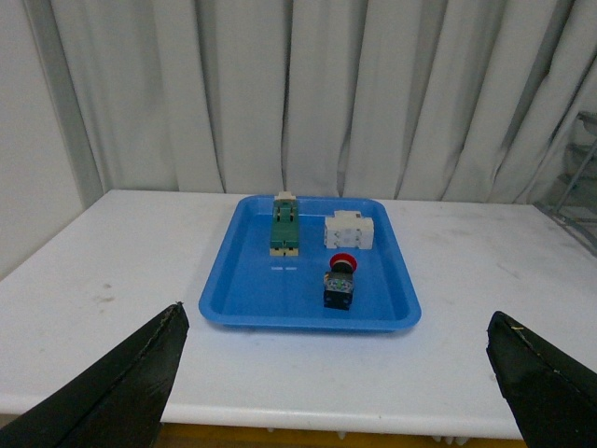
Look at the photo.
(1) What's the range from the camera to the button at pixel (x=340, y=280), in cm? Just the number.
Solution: 47.4
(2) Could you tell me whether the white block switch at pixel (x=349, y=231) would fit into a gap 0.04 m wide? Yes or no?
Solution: no
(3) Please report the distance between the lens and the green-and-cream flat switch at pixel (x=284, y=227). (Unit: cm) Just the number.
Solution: 59.0
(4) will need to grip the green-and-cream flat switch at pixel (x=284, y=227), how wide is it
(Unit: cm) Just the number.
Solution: 4.3
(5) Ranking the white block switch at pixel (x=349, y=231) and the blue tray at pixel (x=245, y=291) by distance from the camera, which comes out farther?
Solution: white block switch
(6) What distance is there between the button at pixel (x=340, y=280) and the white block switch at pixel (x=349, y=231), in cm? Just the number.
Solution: 12.4
